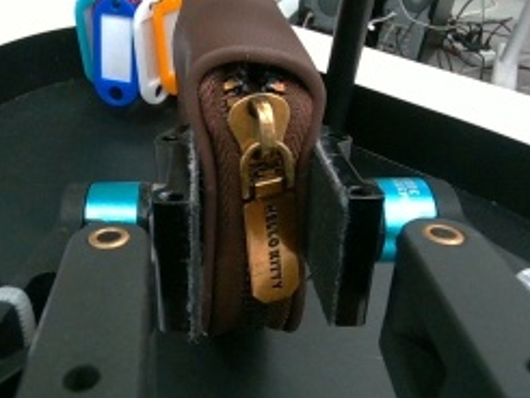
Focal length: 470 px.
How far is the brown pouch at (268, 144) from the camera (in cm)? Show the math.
Real span: about 2.5 cm
Opposite edges: (195, 149), (314, 141)
Span in the image = sqrt((314 - 195)^2 + (149 - 141)^2) = 119 px
Depth = focal length * real span / span in the image = 470 * 2.5 / 119 = 9.9 cm
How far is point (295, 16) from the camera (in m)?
1.448
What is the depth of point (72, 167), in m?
0.204
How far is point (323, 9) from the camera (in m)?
1.355
